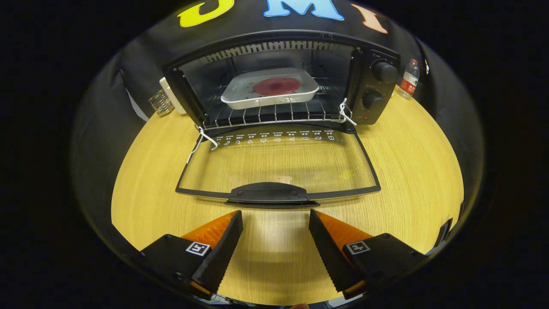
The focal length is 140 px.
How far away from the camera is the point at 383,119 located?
238 mm

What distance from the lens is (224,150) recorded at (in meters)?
0.229

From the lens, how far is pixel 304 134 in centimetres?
22.5

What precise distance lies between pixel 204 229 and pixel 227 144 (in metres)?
0.173

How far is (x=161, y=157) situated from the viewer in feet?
0.823

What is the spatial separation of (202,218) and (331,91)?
1.079 ft

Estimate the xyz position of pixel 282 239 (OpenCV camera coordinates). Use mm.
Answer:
(6, 114, 150)

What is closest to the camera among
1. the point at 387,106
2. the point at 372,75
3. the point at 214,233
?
the point at 214,233

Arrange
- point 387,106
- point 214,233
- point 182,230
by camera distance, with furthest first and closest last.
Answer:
point 387,106
point 182,230
point 214,233

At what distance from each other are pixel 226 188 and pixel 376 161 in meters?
0.242

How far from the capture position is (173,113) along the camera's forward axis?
1.113 feet

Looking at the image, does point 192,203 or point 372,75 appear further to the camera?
point 192,203

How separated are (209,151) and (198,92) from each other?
4.85 inches

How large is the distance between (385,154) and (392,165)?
0.027 metres

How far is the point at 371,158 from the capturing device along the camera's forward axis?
0.195 m

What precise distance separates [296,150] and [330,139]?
6.1 cm

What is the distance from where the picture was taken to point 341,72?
16.2 cm

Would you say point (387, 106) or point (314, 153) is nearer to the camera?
point (314, 153)

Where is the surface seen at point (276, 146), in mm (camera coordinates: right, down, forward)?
(-3, -25, 220)

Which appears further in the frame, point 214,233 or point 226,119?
point 226,119

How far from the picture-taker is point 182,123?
0.297 m

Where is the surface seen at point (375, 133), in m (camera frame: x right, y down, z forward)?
(0.186, -0.058, 0.220)

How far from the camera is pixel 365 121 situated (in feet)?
0.681
